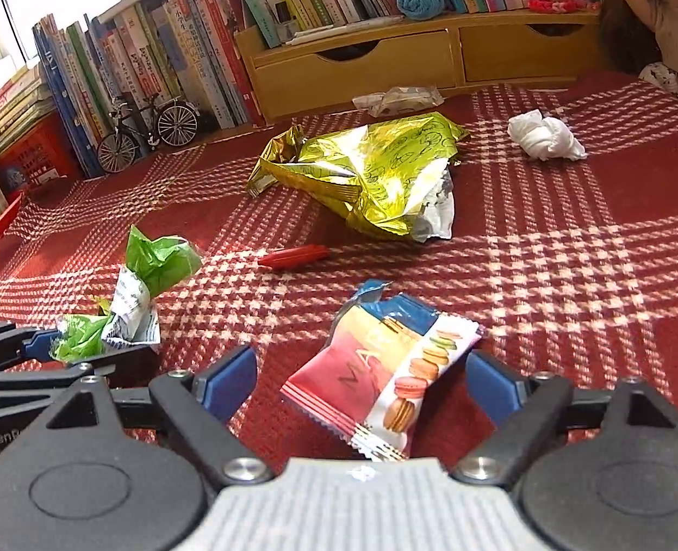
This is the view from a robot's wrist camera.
For the log: distance between point (27, 335) and point (592, 164)?
(A) 749 millimeters (B) 206 millimeters (C) 393 millimeters
=> C
Okay, point (592, 164) versus point (27, 335): which one's closer to the camera?
(A) point (27, 335) (B) point (592, 164)
=> A
Point (410, 234) — depth?
(A) 458 millimeters (B) 230 millimeters (C) 1824 millimeters (D) 914 millimeters
=> B
How far into the scene is point (236, 301), counting from the camera?
(A) 452 millimeters (B) 828 millimeters (C) 246 millimeters
=> C
How far off is point (669, 323) from point (369, 514)?
(A) 479 millimeters (B) 186 millimeters (C) 298 millimeters
=> B
Does point (669, 323) fall at a range of less than 70 millimeters from the camera?
(A) No (B) Yes
=> A
Judging from the image, how far is point (236, 301) from point (411, 67)?
(A) 173 millimeters (B) 326 millimeters
=> B
Which is more close to camera, point (369, 514) or point (411, 67)?
(A) point (411, 67) (B) point (369, 514)
=> B
